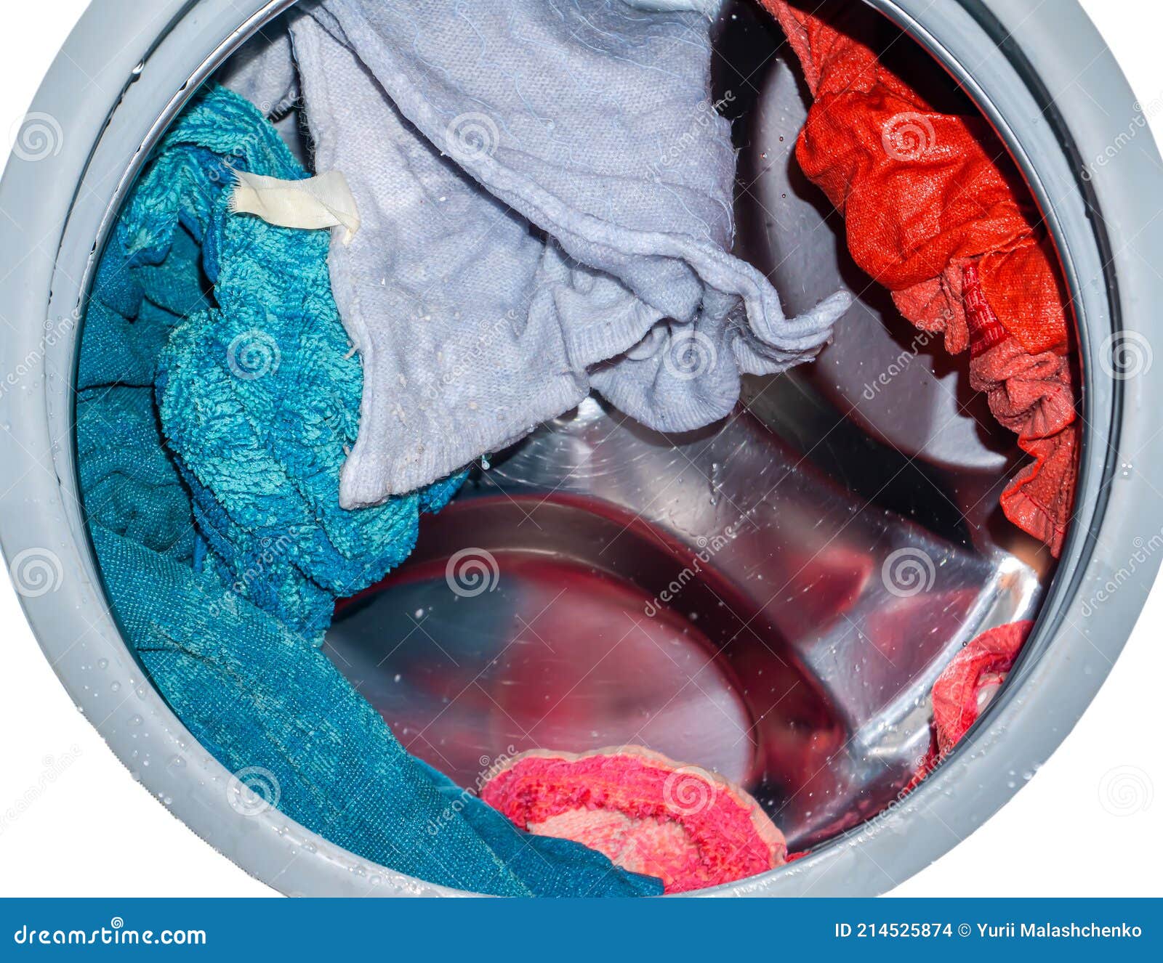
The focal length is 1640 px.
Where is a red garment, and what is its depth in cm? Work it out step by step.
Position in the image: (641, 813)
Opposite edges: (492, 776), (785, 850)
Size in the image = sqrt((785 - 492)^2 + (850 - 776)^2) = 302 px
True size: about 10.5 cm
Distance from the camera = focal length * true size / size in the image = 1640 * 10.5 / 302 = 57.0 cm
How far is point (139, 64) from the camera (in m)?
0.419
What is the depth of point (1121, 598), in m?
0.445
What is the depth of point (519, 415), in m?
0.539
